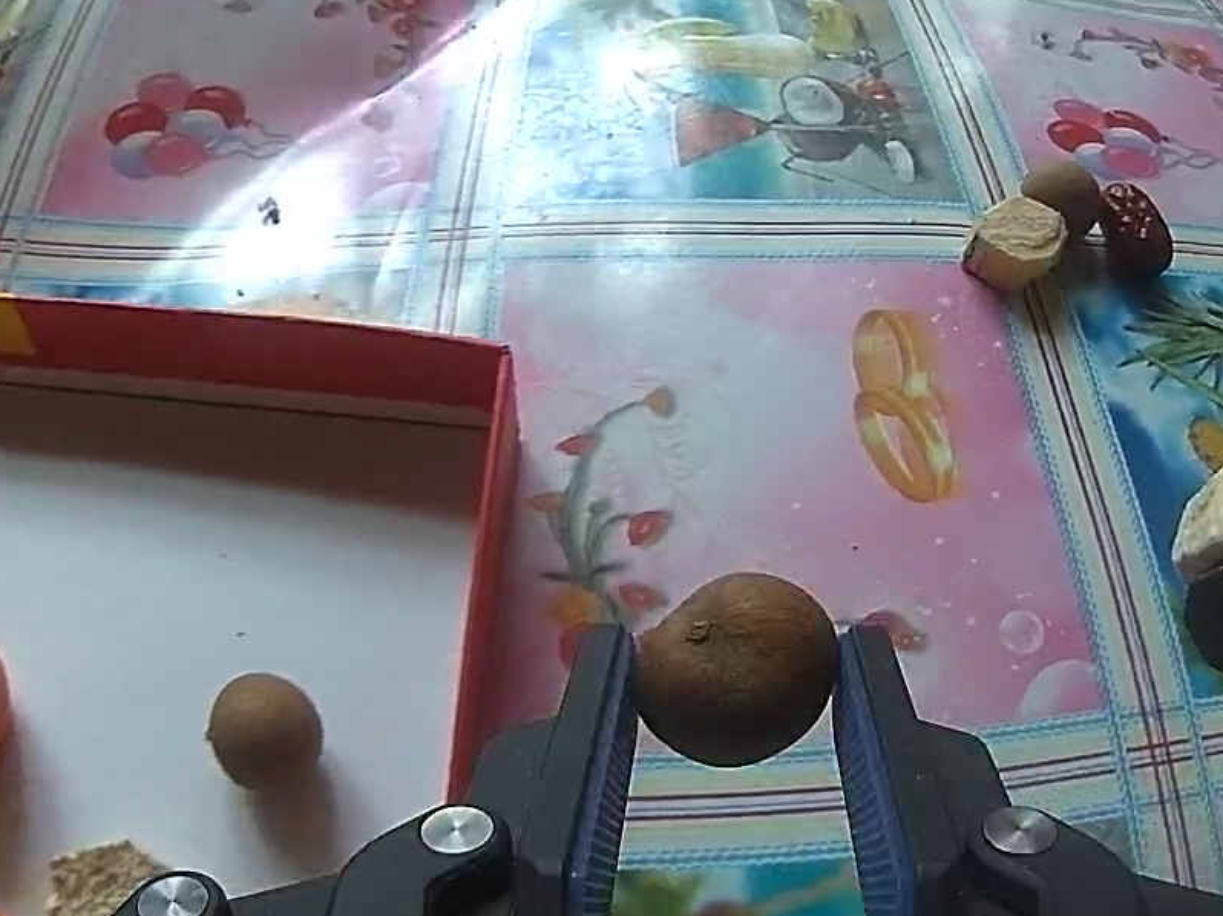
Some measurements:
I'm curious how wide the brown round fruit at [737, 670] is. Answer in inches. 1.0 in.
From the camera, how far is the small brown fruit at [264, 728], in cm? 14.0 cm.
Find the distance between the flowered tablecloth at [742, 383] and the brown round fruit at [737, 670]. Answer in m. 0.114 m.
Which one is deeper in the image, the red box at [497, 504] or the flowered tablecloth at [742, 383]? The flowered tablecloth.
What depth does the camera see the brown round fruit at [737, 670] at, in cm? 11.1 cm.
